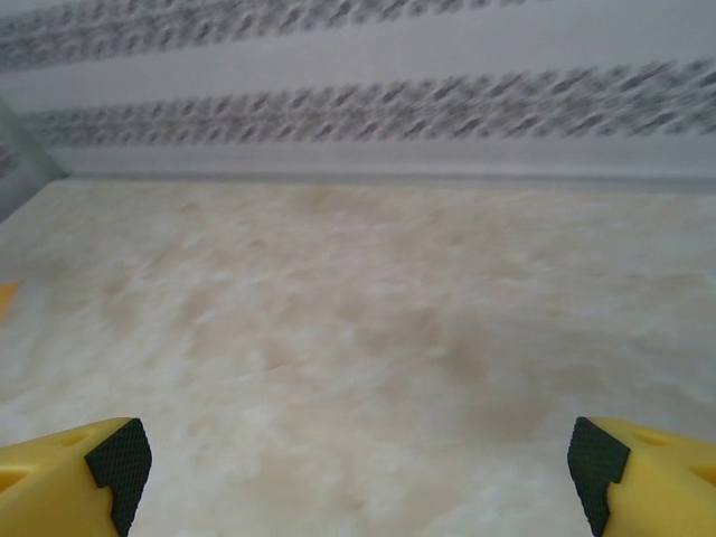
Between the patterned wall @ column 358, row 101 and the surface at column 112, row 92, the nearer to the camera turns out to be the patterned wall @ column 358, row 101.
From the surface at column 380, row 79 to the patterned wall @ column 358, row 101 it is 1.5 inches.
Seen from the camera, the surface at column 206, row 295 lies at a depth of 18.6 inches.
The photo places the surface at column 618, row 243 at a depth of 15.4 inches.
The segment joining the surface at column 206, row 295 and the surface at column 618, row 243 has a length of 16.1 inches.
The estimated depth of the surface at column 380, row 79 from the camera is 18.9 inches.
